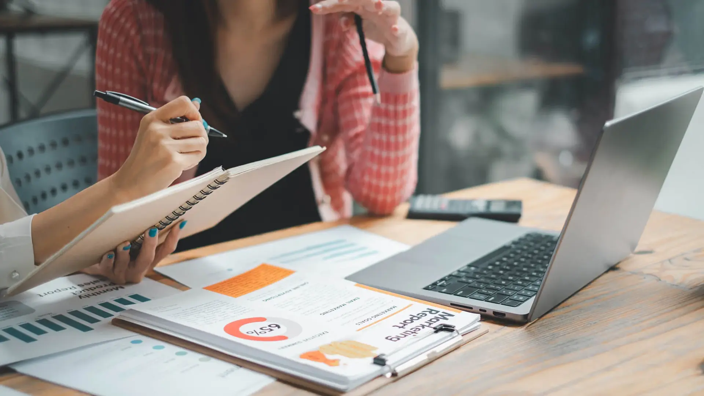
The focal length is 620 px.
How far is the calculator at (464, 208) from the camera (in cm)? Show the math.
Edges: (409, 206), (521, 212)
Real size across the line of sight ≈ 19.9 cm
Apparent size = sqrt((521 - 409)^2 + (212 - 206)^2) = 112 px
Distance from the camera = focal length * real size / apparent size = 620 * 19.9 / 112 = 110.2 cm
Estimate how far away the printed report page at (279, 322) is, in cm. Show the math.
Edges: (124, 313), (477, 324)
Real size across the line of sight ≈ 37.1 cm
Apparent size = sqrt((477 - 124)^2 + (324 - 313)^2) = 353 px
Distance from the camera = focal length * real size / apparent size = 620 * 37.1 / 353 = 65.2 cm
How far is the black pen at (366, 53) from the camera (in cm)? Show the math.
Edges: (356, 14), (378, 103)
Real size across the line of sight ≈ 16.1 cm
Apparent size = sqrt((378 - 356)^2 + (103 - 14)^2) = 92 px
Distance from the camera = focal length * real size / apparent size = 620 * 16.1 / 92 = 108.5 cm
